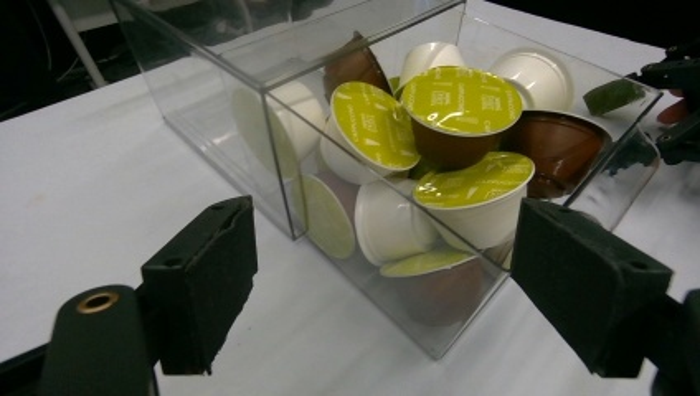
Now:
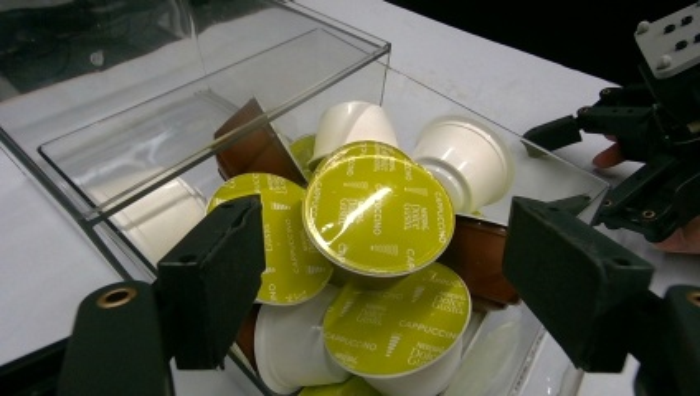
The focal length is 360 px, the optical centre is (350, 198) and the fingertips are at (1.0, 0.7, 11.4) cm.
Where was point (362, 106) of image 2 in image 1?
[441, 45]
